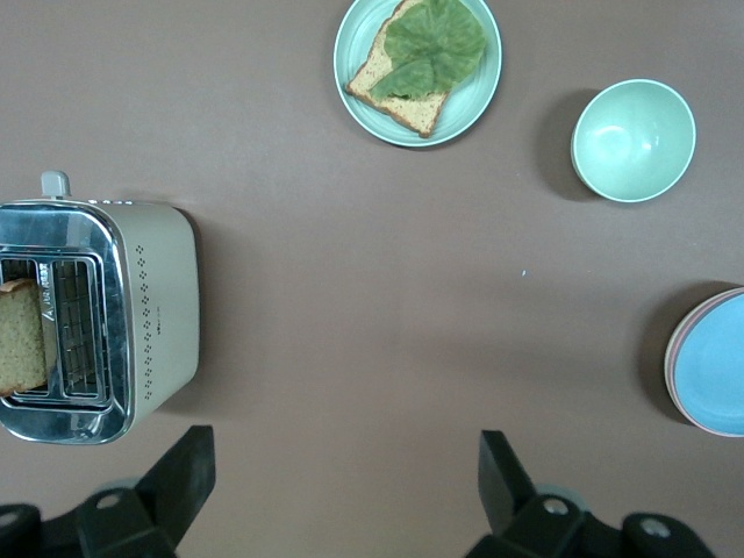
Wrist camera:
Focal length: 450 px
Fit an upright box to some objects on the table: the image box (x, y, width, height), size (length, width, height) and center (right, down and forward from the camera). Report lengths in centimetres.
1. mint green bowl: [571, 79, 125, 123], [13.2, 12.8, 4.4], [30.6, -16.2, 53.3] cm

